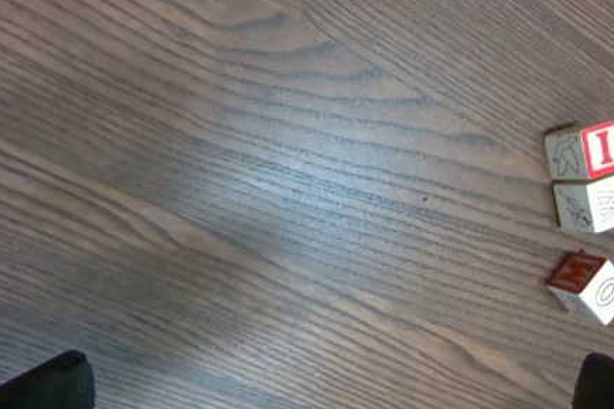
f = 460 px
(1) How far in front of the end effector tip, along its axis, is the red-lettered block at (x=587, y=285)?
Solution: 15.8 cm
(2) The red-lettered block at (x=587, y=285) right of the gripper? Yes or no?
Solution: yes
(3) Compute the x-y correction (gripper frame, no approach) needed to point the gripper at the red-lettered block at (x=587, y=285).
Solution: 15.7 cm right and 8.6 cm down
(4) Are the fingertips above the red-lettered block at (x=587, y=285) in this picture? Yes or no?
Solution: no
